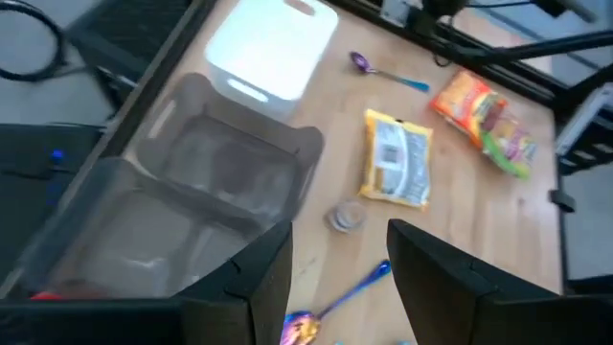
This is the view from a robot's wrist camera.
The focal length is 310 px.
<question>To keep clear of the packet located at <397, 172>, should the operator jog the gripper to the right or left, as seen in the camera image?</question>
<answer>left</answer>
<question>Suppose the packet located at <397, 172> is slid to the left in the camera's view while the gripper stays still. Relative to the gripper, is the packet located at <397, 172> moving toward it or away from it?</question>
<answer>toward it</answer>
